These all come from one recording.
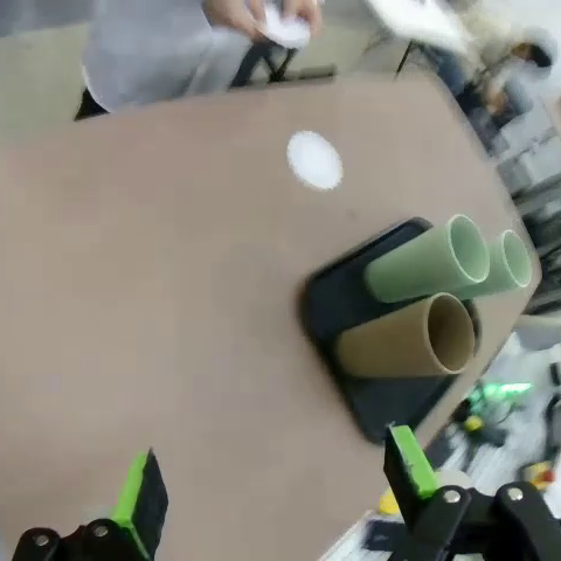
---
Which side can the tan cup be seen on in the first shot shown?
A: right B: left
A
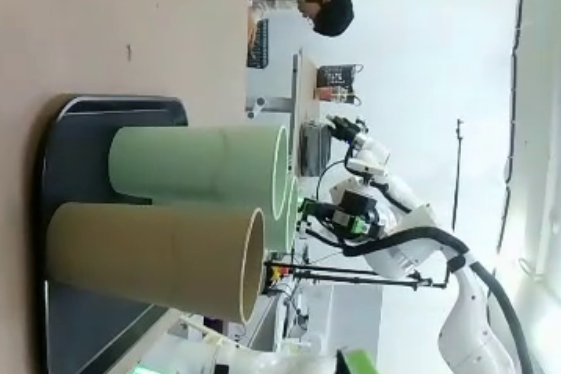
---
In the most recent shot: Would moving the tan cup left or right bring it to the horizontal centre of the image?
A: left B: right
B
